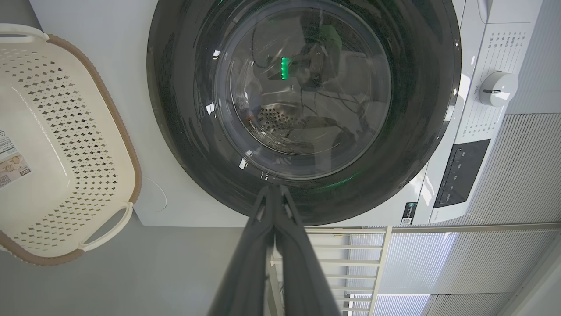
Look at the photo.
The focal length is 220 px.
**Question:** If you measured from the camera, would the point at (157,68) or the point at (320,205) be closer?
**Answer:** The point at (157,68).

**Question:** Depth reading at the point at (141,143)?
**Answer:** About 409 mm.

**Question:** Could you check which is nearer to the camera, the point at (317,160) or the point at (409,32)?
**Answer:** The point at (409,32).

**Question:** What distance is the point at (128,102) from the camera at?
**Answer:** About 370 mm.

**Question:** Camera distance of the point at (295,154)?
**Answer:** About 384 mm.

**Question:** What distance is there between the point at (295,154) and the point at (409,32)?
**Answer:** About 240 mm.

